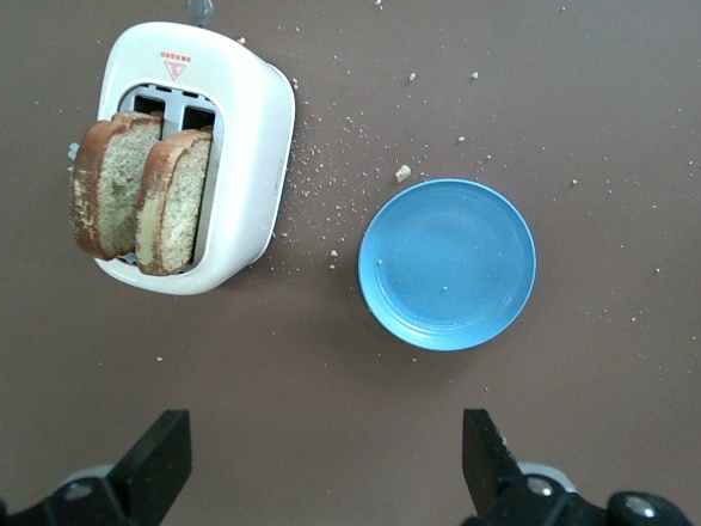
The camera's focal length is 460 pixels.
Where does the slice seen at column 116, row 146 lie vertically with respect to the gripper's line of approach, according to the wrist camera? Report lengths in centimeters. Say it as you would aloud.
up twelve centimetres

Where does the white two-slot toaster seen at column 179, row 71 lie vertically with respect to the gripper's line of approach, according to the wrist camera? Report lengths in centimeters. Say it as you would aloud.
up eighteen centimetres

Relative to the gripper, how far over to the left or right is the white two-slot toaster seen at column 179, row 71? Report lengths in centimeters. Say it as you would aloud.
left thirteen centimetres

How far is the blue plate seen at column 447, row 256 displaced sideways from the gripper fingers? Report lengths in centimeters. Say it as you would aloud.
right eleven centimetres

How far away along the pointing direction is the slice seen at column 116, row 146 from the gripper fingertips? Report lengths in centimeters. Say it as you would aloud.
sixteen centimetres

